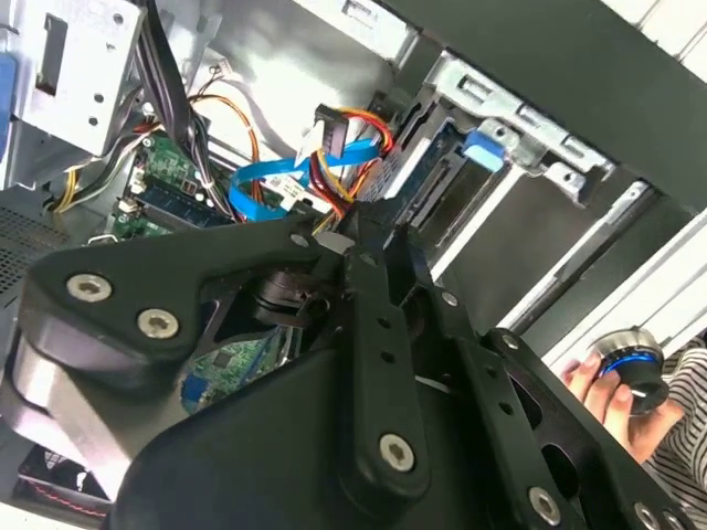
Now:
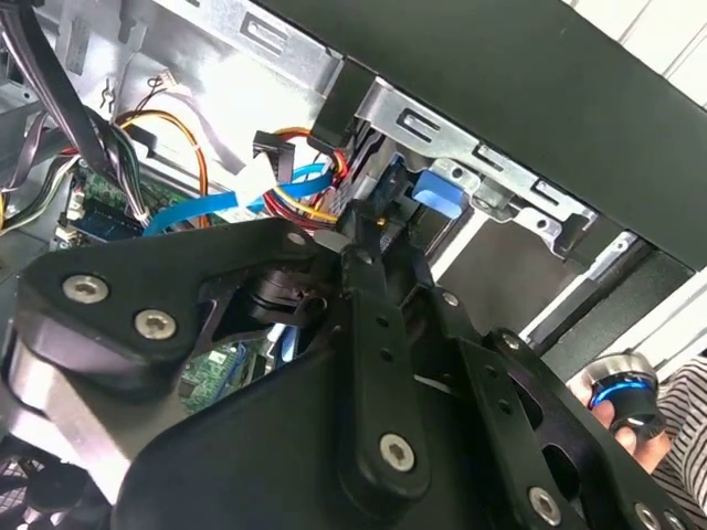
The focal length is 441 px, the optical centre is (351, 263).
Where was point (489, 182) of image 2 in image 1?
[527, 140]
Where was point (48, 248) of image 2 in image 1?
[105, 224]
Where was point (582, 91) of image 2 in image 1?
[605, 60]
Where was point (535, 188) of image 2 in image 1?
[564, 143]
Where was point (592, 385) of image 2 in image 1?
[601, 359]
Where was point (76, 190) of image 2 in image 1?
[139, 167]
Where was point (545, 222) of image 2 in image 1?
[570, 176]
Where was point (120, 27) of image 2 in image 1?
[199, 18]
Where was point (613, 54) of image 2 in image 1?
[630, 31]
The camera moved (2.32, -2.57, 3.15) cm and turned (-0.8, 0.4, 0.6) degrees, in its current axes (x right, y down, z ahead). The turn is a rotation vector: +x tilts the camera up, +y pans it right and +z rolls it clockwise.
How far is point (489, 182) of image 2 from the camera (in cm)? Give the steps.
In image 1: (527, 140)
Lens distortion: small
Without the rotation = (527, 140) rotated by (0.8, -0.4, -0.6) degrees = (523, 132)
Shift in y = 132 - 182 = -50 px
Pixels from centre = 132 - 263 = -131 px
Depth = (focal length * move down - pixels from centre * move ahead) / shift = (441 * (-2.57) - (-131) * 3.15) / (-50) = (-1133.37 - (-412.65)) / (-50) = -720.72 / (-50) = 14.4 cm
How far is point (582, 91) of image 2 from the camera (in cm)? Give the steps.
In image 1: (605, 60)
Lens distortion: small
Without the rotation = (605, 60) rotated by (0.8, -0.4, -0.6) degrees = (600, 51)
Shift in y = 51 - 91 = -40 px
Pixels from centre = 51 - 263 = -212 px
Depth = (focal length * move down - pixels from centre * move ahead) / shift = (441 * (-2.57) - (-212) * 3.15) / (-40) = (-1133.37 - (-667.8)) / (-40) = -465.57 / (-40) = 11.6 cm
